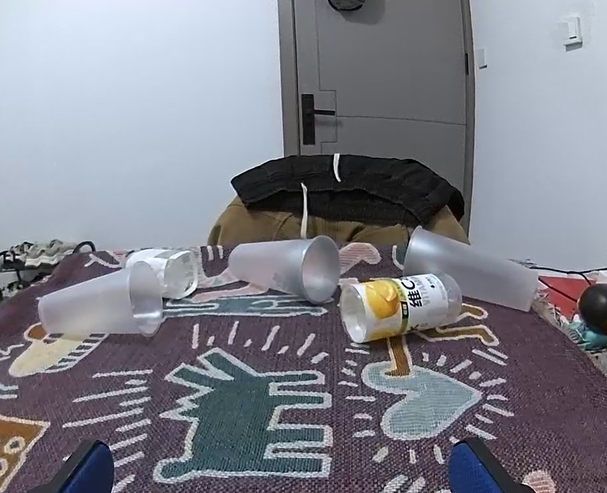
The long frosted cup at <470, 268> or the spot at pixel <434, 147>, farther from camera?
The spot at pixel <434, 147>

Which one is less deep in the scene, the silver cup at <287, 268> or the spot at pixel <392, 467>?
The spot at pixel <392, 467>

How far away from the viewer does the spot at pixel <17, 154> sit? No need to be exact.
1804 millimetres

